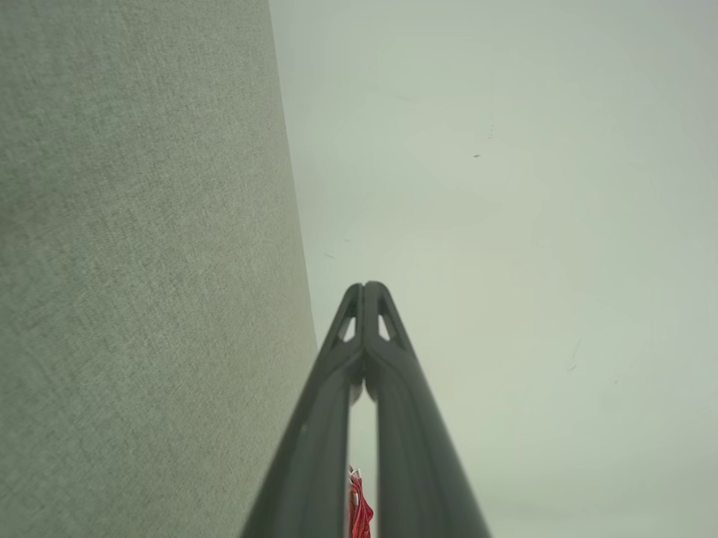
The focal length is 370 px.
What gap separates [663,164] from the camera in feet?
1.420

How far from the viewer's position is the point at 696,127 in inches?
16.39

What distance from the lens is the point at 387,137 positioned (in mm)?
451

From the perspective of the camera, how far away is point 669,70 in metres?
0.399

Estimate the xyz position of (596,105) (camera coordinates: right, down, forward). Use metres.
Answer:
(0.284, -0.195, 0.430)

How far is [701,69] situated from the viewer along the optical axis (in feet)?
1.303

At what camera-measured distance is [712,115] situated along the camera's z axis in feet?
1.343

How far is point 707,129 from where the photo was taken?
0.416 metres

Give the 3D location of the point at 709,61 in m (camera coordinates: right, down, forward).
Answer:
(0.397, -0.237, 0.394)

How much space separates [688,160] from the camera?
0.429 meters

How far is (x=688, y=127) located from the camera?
1.368 feet
